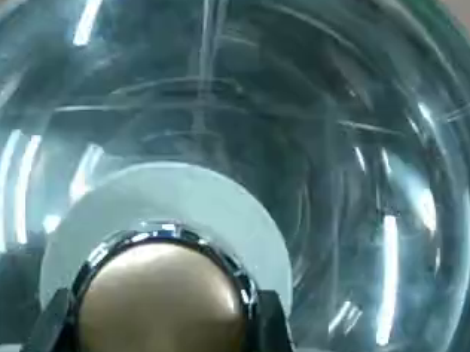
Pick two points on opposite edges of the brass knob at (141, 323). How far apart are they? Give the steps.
Real size ~ 3.9 cm
Opposite edges: (78, 323), (247, 323)
Size in pixels = 247 - 78 = 169 px
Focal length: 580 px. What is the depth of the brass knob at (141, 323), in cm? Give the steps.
Depth = focal length * real size / size in pixels = 580 * 3.9 / 169 = 13.4 cm
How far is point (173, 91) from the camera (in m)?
0.213
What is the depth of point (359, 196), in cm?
21.1
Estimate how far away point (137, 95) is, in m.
0.213
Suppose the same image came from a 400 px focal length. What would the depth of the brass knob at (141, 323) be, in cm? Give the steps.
Depth = focal length * real size / size in pixels = 400 * 3.9 / 169 = 9.2 cm
